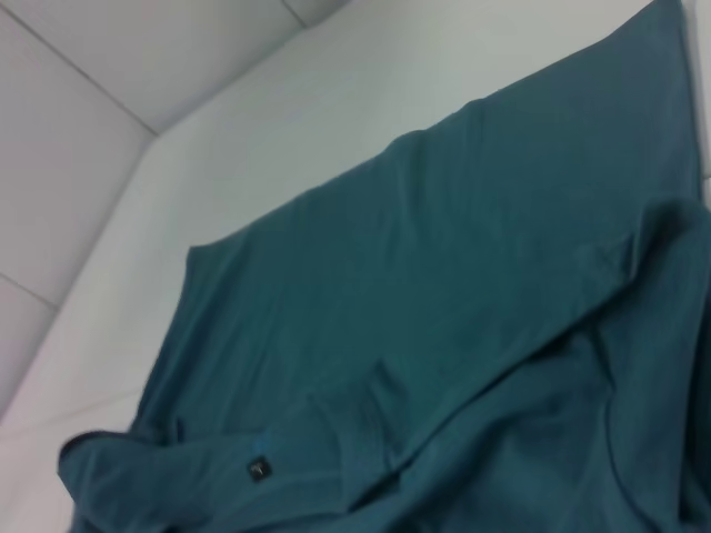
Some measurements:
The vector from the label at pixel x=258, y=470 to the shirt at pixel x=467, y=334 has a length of 6.9 inches.
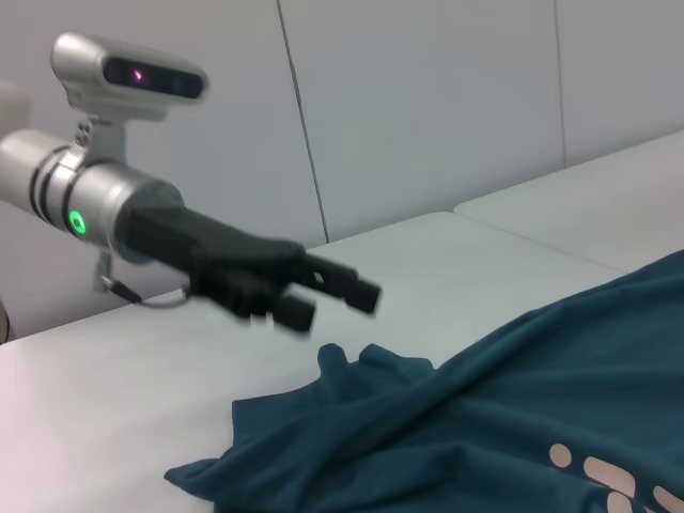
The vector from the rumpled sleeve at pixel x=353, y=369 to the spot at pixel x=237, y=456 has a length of 5.3 inches.
